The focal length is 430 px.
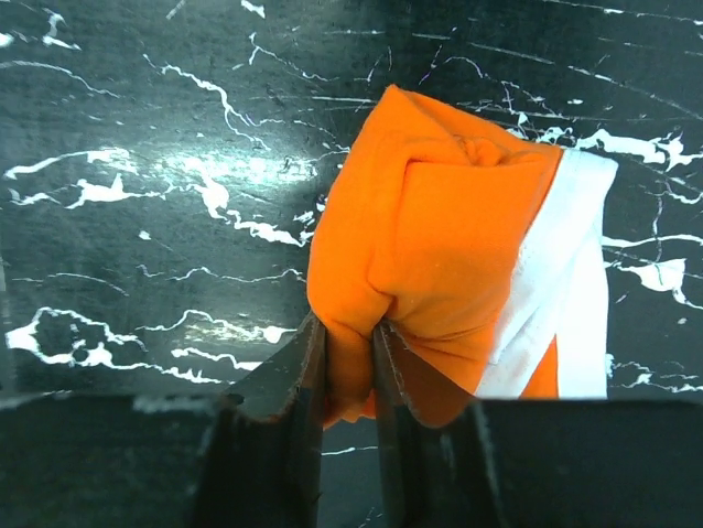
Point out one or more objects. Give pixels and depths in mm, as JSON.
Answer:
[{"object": "underwear", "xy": [440, 244], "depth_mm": 114}]

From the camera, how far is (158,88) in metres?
0.14

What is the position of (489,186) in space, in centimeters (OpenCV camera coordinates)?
(3.6, -2.0, 11.1)

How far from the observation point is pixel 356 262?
0.382 ft

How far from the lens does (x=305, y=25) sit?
142 mm

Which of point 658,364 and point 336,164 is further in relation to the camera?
point 658,364

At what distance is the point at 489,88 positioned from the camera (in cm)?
14.8

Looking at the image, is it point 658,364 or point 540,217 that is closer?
point 540,217

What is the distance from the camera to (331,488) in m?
0.19

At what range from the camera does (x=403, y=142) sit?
0.11 meters

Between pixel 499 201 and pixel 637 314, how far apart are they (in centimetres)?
10.4

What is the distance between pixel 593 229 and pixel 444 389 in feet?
0.31

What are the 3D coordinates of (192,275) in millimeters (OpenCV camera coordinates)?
(-60, 4, 162)

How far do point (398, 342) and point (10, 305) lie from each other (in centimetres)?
15.0

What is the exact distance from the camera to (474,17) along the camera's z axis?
0.467ft

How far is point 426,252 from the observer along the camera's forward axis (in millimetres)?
114

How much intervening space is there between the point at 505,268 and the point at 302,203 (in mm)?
75

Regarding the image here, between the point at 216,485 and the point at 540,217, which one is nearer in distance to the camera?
the point at 216,485
